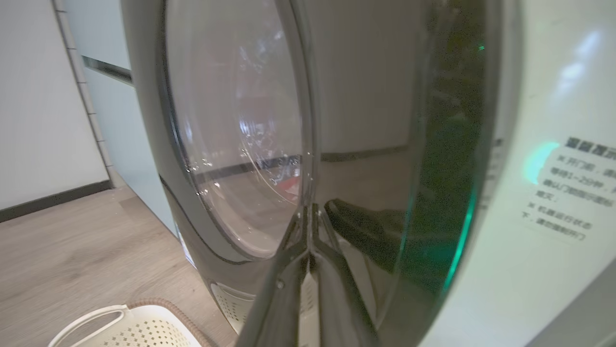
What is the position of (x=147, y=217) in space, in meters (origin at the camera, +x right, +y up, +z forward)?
(-0.588, -0.155, 0.853)

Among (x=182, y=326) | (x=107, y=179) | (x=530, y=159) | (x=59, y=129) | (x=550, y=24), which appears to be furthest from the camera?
(x=107, y=179)

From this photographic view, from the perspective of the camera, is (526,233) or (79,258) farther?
(79,258)

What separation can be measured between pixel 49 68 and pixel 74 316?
29.48 inches

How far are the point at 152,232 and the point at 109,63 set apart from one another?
53.4 cm

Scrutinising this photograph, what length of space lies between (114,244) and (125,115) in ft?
1.425

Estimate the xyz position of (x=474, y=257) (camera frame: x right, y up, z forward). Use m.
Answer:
(0.108, -0.053, 0.148)

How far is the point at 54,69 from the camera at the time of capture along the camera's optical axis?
0.702 metres

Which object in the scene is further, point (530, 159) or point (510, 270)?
point (510, 270)

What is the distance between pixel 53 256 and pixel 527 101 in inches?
41.51

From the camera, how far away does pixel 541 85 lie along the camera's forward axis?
104 mm

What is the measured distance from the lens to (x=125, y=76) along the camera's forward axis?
465 millimetres

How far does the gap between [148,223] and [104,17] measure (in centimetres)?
64.2

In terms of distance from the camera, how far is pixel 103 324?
0.381 meters

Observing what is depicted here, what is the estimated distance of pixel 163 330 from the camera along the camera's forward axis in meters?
0.418

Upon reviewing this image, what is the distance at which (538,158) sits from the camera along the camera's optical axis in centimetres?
11.3

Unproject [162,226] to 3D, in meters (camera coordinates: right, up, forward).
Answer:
(-0.507, -0.181, 0.811)

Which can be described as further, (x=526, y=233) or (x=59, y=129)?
(x=59, y=129)

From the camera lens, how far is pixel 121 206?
2.914 feet

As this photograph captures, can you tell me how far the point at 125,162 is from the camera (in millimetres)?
741

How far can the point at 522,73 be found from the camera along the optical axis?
10.8 cm

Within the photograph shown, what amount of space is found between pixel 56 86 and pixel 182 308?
0.828m

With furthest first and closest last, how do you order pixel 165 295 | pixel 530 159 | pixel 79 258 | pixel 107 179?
1. pixel 107 179
2. pixel 79 258
3. pixel 165 295
4. pixel 530 159
